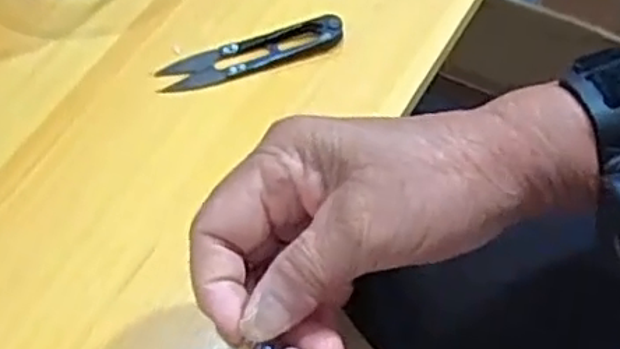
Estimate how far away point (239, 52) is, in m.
0.428
